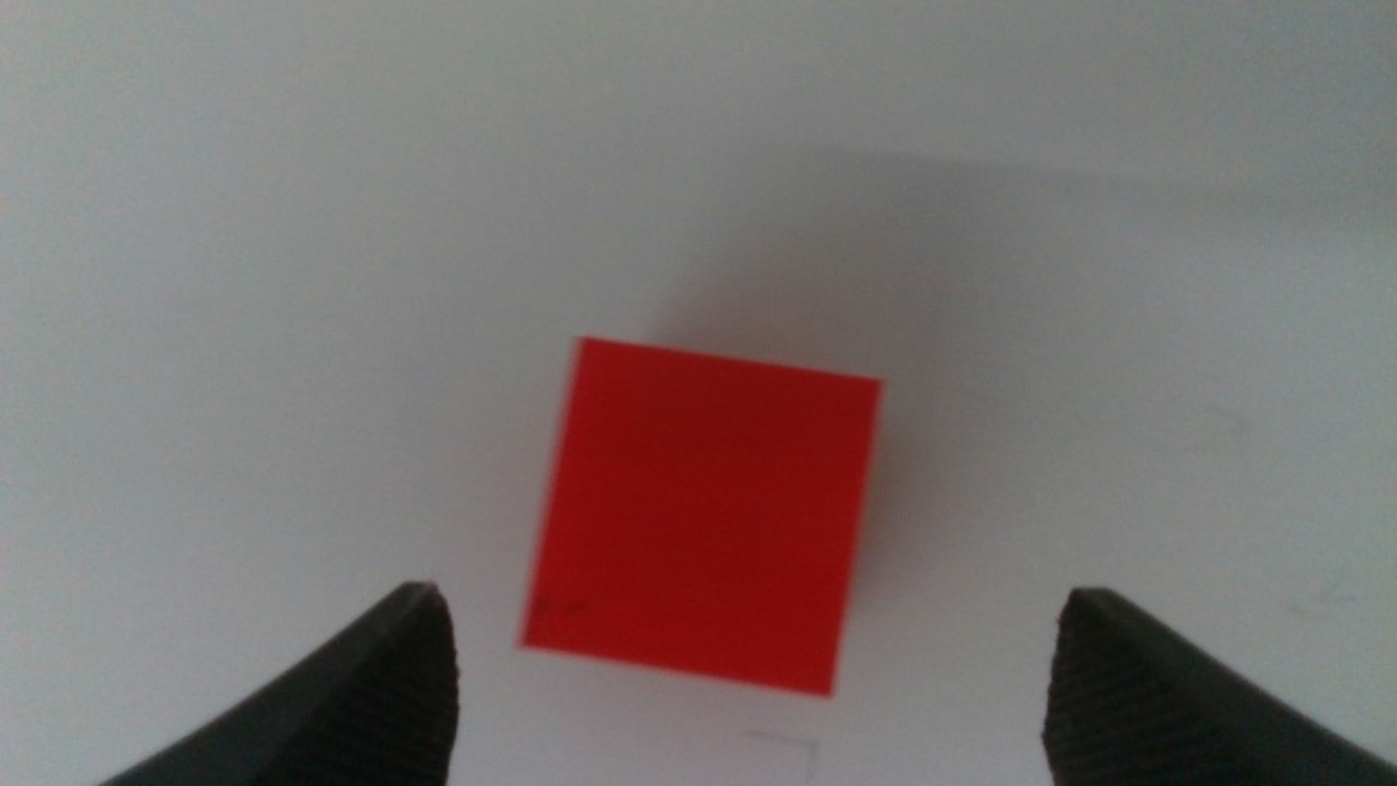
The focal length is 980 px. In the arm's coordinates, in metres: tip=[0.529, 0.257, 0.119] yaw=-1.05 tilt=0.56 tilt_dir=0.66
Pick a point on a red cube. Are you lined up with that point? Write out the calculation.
Red cube: pixel (701, 527)
Where the gripper would land: (756, 648)
Error right in the picture ≈ -0.008 m
Error up in the picture ≈ 0.020 m
Picture right, in the arm's axes = (cos(yaw), sin(yaw)) = (cos(-1.05), sin(-1.05)) = (0.498, -0.867)
Picture up, in the arm's axes = (-sin(yaw), cos(yaw)) = (0.867, 0.498)
Move = error right · picture right + error up · picture up = -0.008 · (0.498, -0.867) + 0.020 · (0.867, 0.498) = (0.013, 0.017) m
New position = tip + move = (0.529, 0.257) + (0.013, 0.017) = (0.542, 0.274) m
Length of the move = √(0.013² + 0.017²) = 0.021 m
Lined up (within 0.02 m)? 0.021 ≥ 0.02, so no
